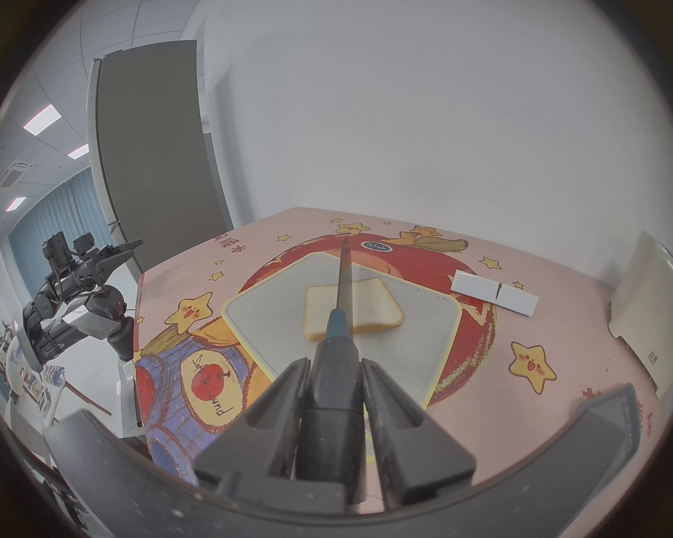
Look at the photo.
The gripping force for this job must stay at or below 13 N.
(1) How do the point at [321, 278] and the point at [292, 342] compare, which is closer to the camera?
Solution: point at [292, 342]
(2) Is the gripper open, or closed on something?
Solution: Closed on a handle
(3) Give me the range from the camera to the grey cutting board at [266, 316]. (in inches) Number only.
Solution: 8.3
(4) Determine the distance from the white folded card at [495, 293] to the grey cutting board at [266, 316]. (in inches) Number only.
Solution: 11.3
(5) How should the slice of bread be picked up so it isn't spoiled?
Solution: Gently, without squashing it
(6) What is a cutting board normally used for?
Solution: Chopping or slicing food on
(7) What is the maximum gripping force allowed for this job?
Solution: The maximum gripping force allowed is 13 N.
